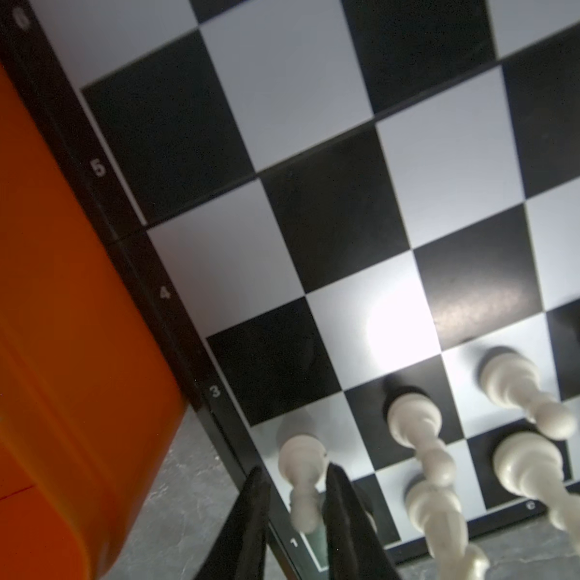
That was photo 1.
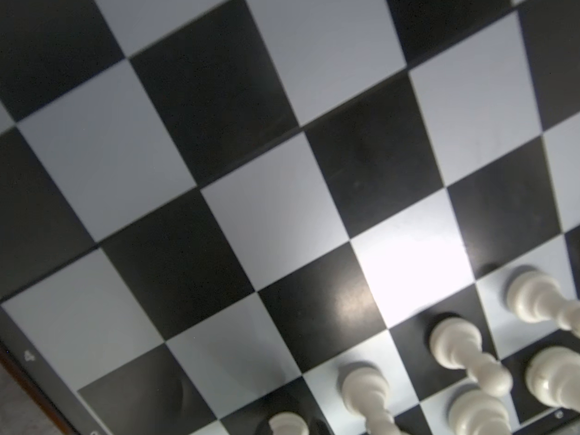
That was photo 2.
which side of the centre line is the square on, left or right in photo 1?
right

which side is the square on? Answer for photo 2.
left

